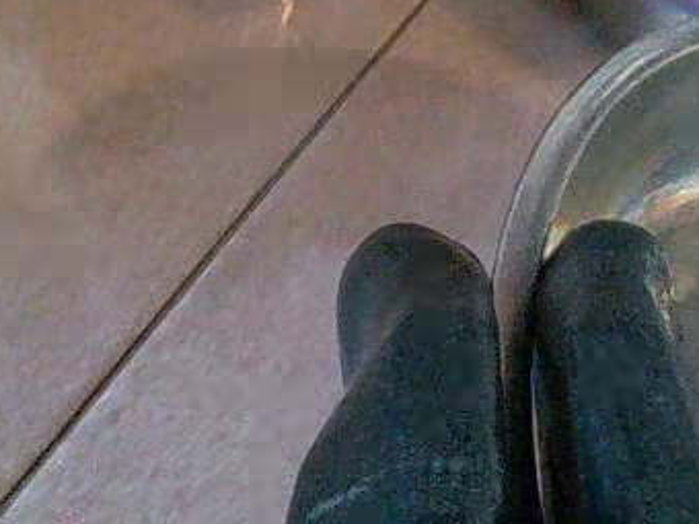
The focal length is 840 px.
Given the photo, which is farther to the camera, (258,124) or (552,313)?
(258,124)

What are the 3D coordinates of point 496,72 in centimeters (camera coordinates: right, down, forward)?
(4.0, -5.2, 22.4)

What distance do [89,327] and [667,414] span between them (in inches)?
4.69

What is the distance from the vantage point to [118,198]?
177 millimetres

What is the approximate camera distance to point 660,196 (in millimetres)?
148

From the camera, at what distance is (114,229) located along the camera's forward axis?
0.172m

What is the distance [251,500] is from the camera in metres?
0.141

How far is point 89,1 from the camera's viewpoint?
0.216m

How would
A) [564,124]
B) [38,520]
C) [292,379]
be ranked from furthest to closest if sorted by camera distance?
[292,379] > [38,520] > [564,124]

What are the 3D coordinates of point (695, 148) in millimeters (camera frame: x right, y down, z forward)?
(64, -21, 147)

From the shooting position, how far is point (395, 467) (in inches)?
2.37

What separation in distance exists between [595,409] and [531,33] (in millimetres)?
192

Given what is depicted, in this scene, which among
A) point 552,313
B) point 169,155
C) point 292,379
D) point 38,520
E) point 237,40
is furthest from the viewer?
point 237,40

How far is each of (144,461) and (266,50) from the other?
114 millimetres

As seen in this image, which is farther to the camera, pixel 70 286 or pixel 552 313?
pixel 70 286

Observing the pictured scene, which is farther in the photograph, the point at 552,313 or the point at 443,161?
the point at 443,161

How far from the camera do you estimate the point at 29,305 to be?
0.520 ft

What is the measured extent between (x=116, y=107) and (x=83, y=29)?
0.095ft

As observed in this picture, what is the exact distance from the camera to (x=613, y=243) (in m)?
0.089

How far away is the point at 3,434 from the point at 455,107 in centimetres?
12.8

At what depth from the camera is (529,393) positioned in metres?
0.084

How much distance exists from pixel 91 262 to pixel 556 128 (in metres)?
0.097

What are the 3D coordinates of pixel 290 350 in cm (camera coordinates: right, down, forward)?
(-1.1, 1.7, 16.0)
